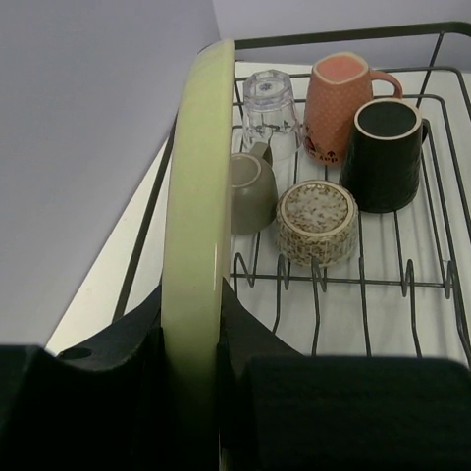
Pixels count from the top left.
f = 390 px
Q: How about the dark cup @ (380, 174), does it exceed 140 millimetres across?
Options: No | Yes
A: No
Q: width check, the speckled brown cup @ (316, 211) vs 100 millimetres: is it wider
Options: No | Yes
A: No
